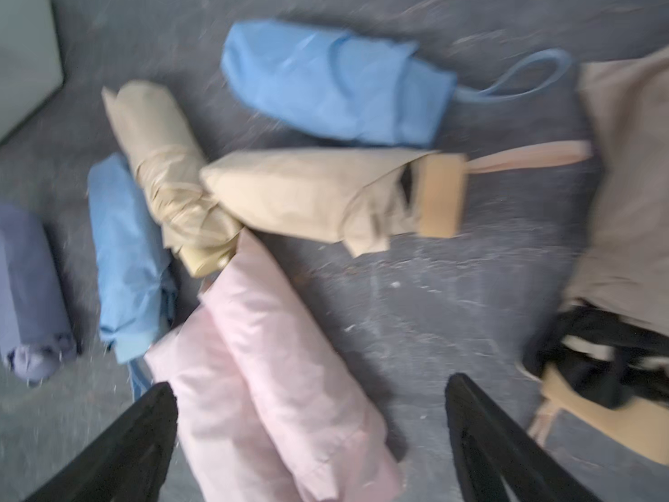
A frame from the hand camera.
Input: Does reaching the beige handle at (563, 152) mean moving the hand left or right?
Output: The beige handle at (563, 152)? right.
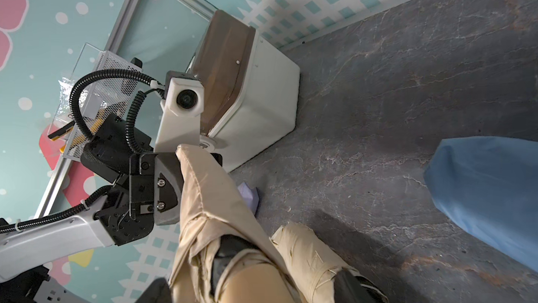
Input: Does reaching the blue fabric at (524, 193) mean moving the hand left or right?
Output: The blue fabric at (524, 193)? right.
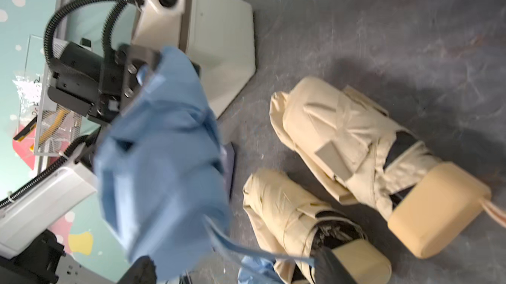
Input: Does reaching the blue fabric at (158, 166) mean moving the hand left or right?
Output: The blue fabric at (158, 166)? left.
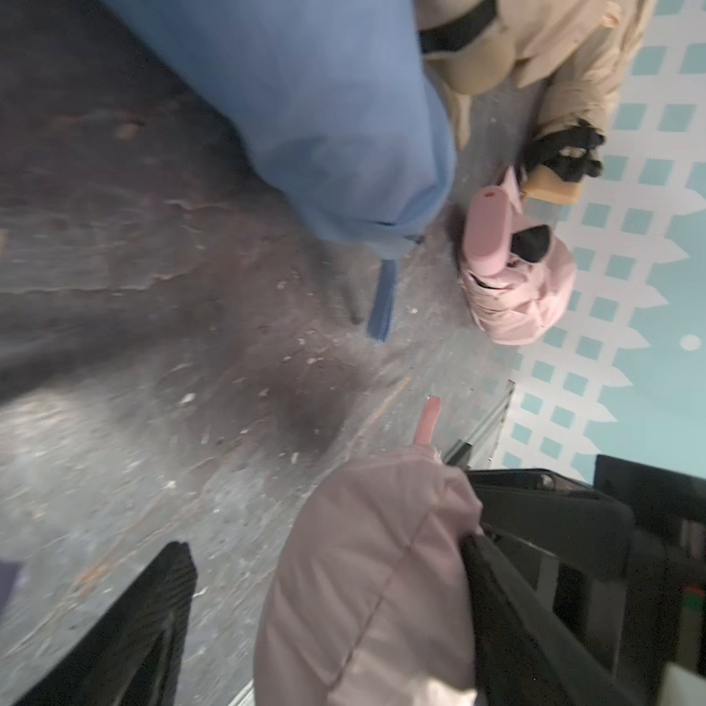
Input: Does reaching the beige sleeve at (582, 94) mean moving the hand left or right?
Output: The beige sleeve at (582, 94)? right.
